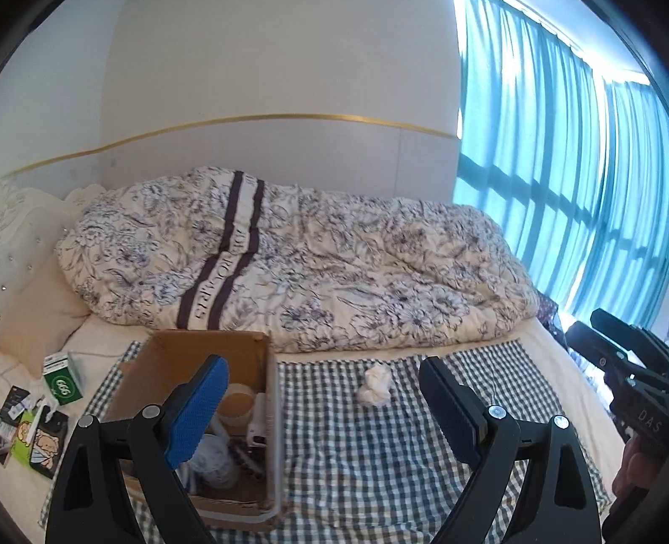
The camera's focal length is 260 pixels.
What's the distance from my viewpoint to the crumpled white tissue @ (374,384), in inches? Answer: Somewhere near 16.9 in.
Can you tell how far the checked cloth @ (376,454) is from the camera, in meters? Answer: Its depth is about 0.335 m.
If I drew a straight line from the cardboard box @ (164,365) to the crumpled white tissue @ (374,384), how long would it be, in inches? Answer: 15.0 in
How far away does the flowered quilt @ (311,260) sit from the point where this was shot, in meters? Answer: Roughly 0.767 m.
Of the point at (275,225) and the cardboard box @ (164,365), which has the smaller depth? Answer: The closer one is the cardboard box @ (164,365).
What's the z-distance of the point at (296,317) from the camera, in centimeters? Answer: Depth: 55.5 cm.
